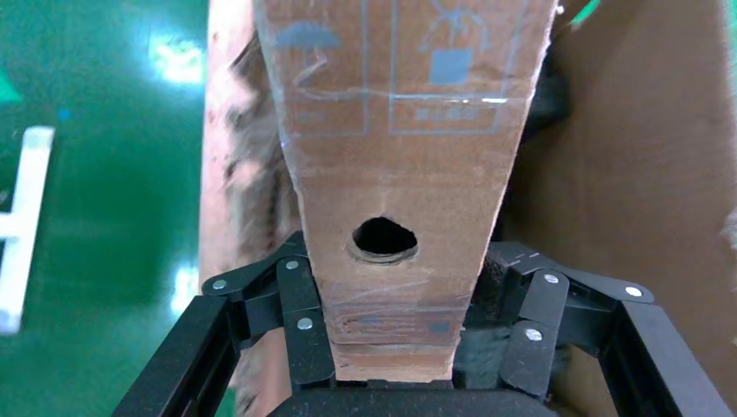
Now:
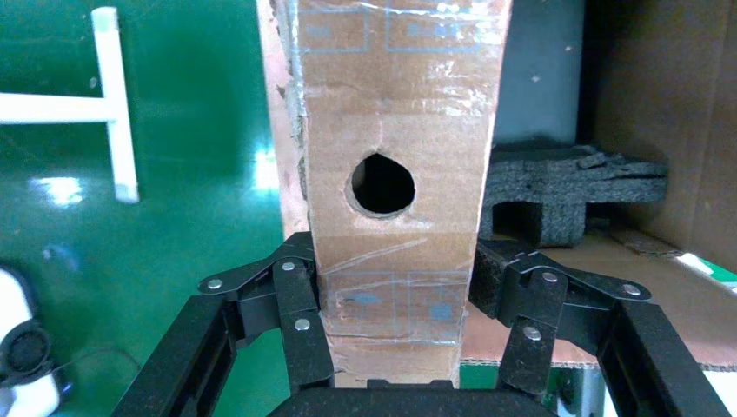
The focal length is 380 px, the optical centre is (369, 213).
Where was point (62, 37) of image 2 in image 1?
out of view
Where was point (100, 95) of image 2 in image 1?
[8, 210]
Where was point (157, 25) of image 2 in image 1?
[94, 151]
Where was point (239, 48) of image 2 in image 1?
[177, 181]
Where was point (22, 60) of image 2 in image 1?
out of view
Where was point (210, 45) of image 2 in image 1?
[147, 175]
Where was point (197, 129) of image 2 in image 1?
[115, 255]
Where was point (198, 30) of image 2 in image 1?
[137, 161]
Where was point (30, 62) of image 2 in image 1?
out of view
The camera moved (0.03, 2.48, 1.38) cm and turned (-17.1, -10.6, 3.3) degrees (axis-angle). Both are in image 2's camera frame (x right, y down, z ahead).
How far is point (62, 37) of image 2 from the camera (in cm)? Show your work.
Same point in image 1: out of view, so can't triangulate
Depth by eye ≈ 38.7 cm
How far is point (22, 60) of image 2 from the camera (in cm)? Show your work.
Same point in image 1: out of view, so can't triangulate
Depth by eye ≈ 39.9 cm
